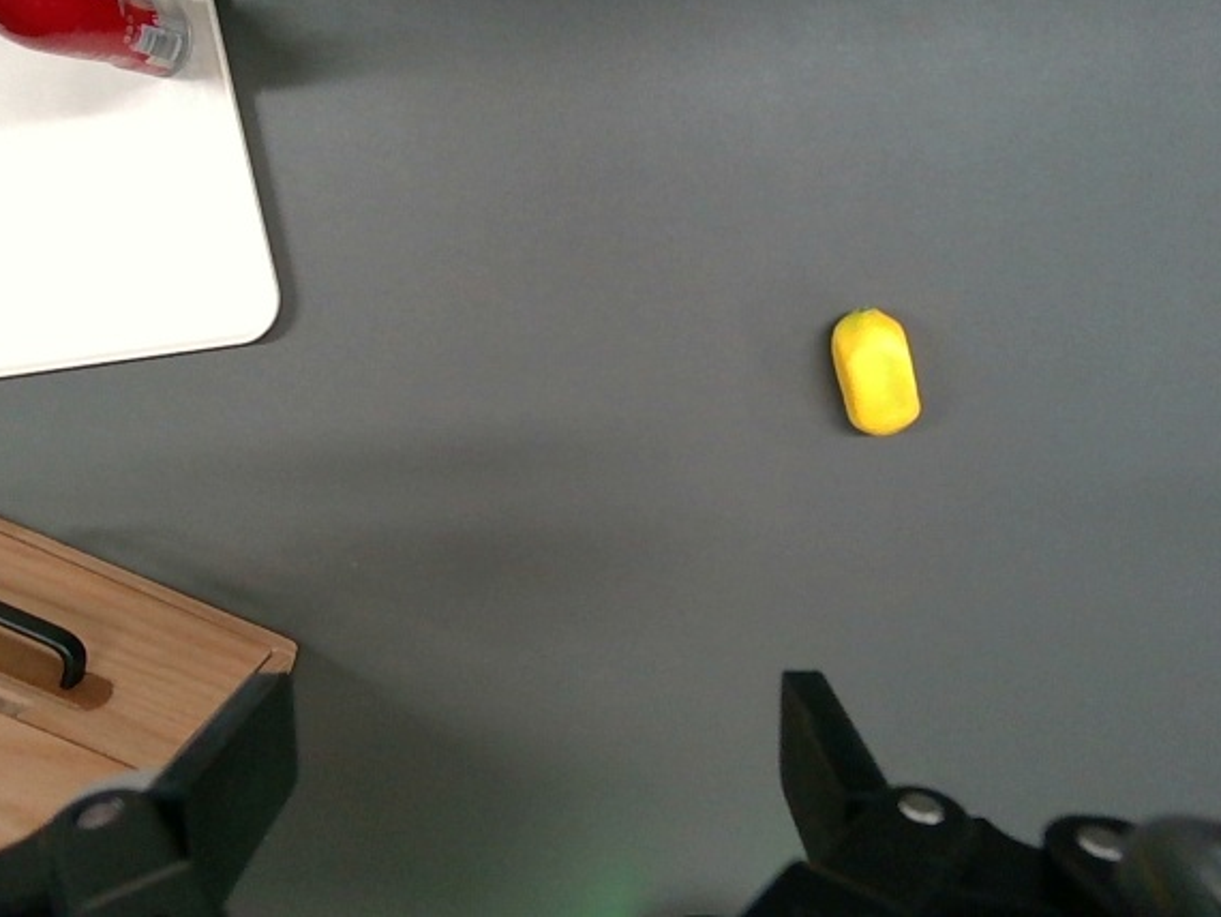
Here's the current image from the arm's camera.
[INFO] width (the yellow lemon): 47 millimetres
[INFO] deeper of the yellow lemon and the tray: The tray
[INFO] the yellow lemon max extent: 81 millimetres
